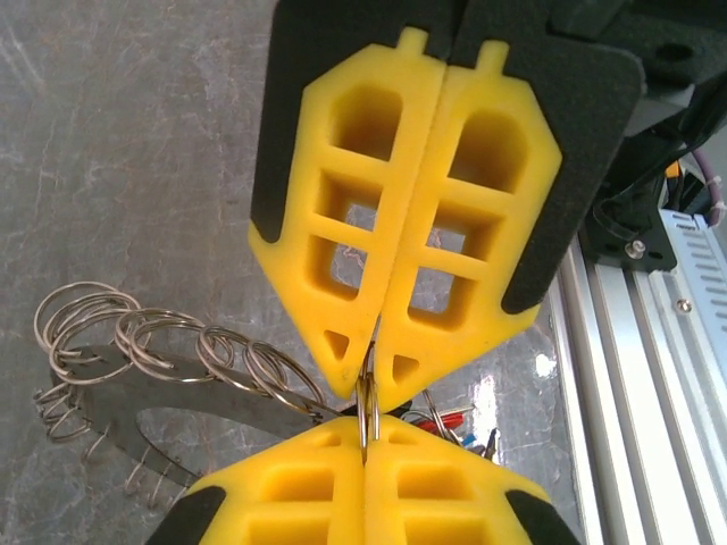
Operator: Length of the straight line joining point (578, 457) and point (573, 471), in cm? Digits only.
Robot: 1.0
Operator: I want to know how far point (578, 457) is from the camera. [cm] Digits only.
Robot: 24.7
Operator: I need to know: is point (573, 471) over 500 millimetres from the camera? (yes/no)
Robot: no
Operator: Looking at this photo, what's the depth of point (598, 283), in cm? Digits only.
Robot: 32.3
